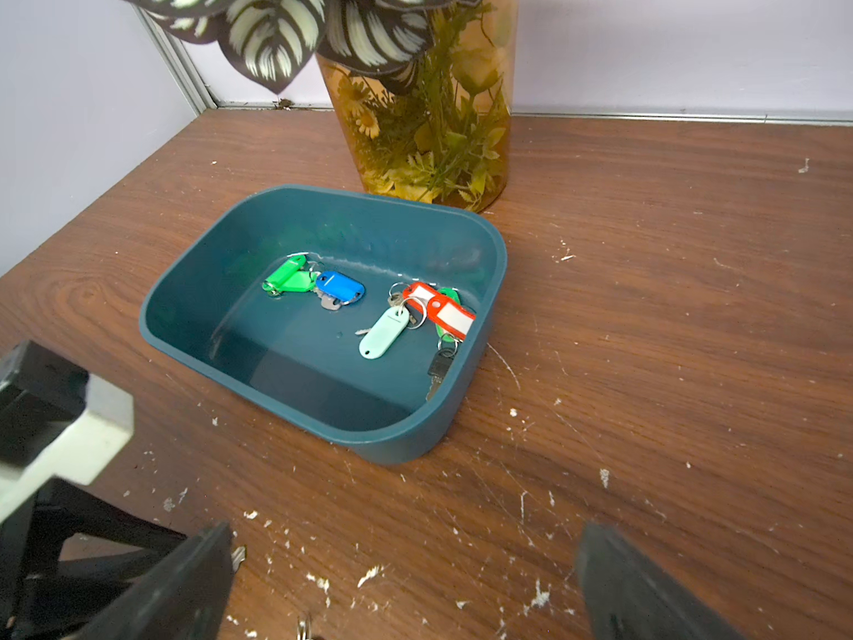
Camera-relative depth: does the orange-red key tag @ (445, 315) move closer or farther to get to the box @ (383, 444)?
Closer

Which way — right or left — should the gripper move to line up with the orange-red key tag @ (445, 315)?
Right

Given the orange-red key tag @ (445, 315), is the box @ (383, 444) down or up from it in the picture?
Down

